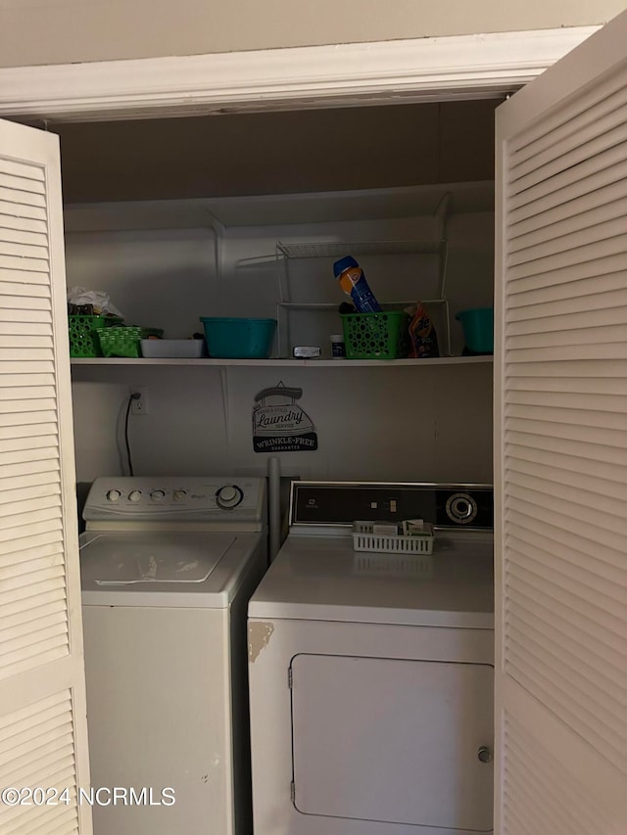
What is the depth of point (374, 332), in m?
2.14
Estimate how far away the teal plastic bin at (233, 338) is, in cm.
222.1
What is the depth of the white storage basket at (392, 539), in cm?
212.1
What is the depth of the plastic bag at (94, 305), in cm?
230.3
